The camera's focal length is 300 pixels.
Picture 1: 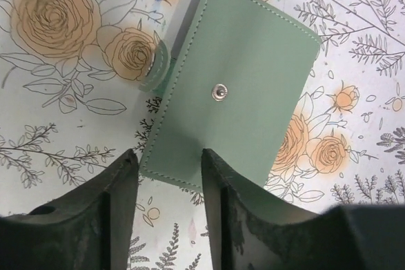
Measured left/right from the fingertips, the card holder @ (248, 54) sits 4.1 cm right.
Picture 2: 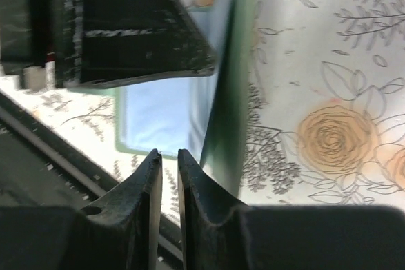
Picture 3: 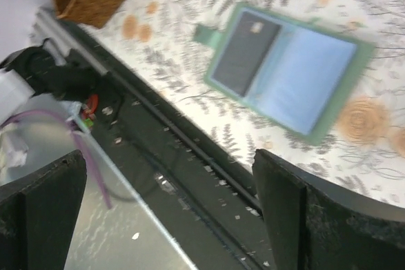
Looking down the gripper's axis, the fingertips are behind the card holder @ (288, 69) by 15.1 cm.
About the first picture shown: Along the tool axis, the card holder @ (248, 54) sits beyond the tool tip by 4.3 cm.
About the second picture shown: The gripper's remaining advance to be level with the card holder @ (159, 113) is 6.1 cm.
